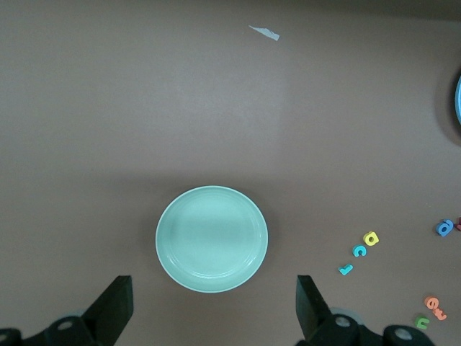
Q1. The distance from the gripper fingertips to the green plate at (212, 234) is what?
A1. Approximately 35.5 cm

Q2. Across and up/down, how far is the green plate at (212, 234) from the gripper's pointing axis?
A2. Left: 2.8 cm and down: 7.6 cm

